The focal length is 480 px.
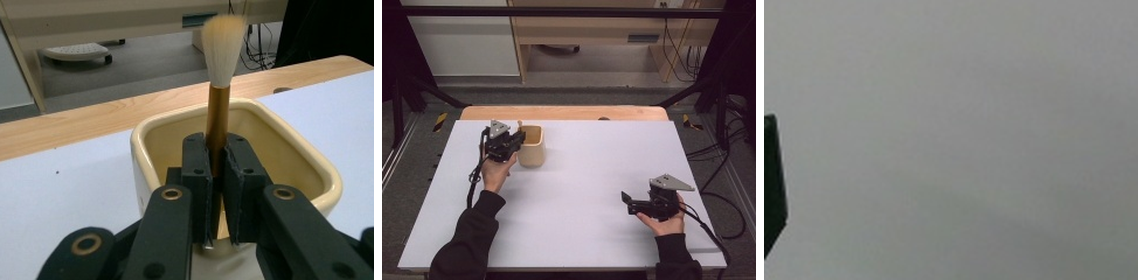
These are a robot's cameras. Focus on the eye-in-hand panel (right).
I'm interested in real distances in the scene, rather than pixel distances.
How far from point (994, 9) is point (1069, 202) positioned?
0.114 meters

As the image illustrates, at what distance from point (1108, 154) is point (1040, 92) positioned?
0.040 m

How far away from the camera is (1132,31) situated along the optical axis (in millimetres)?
222

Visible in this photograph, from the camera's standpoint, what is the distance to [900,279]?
16.3 cm

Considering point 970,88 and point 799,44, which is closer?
point 970,88

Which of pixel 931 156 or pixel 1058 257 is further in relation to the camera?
pixel 931 156

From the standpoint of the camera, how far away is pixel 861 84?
0.717 ft

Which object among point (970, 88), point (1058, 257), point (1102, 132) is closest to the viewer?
point (1058, 257)

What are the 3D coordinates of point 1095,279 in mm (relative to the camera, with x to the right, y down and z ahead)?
(47, 45, 156)

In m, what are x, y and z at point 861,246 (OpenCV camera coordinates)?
(-0.031, 0.037, 0.172)

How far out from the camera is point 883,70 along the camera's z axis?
0.222 metres

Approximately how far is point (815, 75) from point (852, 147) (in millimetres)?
50

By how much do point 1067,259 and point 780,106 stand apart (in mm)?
139

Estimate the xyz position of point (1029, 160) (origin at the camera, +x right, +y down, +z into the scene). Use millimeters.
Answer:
(31, 8, 185)

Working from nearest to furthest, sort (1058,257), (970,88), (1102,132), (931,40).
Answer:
(1058,257) → (1102,132) → (970,88) → (931,40)

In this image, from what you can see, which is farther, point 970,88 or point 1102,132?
point 970,88

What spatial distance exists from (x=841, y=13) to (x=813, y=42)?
2.4 cm

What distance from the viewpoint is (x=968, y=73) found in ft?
0.710

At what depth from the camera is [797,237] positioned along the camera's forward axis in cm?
17.6

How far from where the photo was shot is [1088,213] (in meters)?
0.170

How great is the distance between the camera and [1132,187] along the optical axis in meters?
0.174

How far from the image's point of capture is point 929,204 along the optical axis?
0.179 m

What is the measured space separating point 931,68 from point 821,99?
52mm
